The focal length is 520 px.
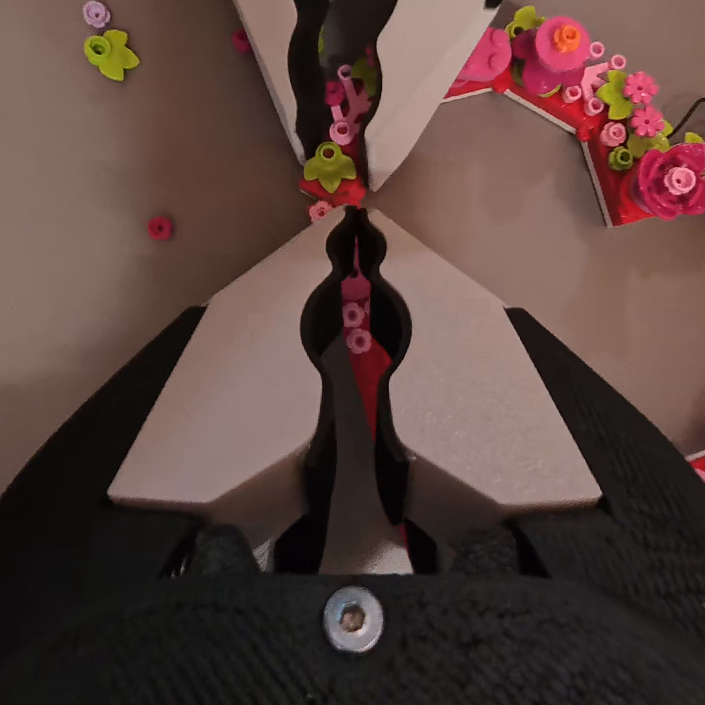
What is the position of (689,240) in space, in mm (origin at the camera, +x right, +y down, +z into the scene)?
(114, -40, 170)

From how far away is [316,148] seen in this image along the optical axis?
0.149 metres

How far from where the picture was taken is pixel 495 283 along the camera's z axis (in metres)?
0.169

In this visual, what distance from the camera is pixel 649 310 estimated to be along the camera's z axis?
0.173 metres

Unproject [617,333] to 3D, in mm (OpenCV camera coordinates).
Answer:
(88, -9, 173)

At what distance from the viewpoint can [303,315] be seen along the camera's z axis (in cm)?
9.5

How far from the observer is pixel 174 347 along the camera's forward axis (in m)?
0.090

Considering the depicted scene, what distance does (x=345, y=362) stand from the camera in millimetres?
169

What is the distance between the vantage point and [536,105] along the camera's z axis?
0.514 feet

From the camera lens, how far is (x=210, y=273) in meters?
0.163

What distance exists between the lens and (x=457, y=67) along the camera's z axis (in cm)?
11.0

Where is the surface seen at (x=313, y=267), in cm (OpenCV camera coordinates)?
(-0.8, -1.9, 10.6)
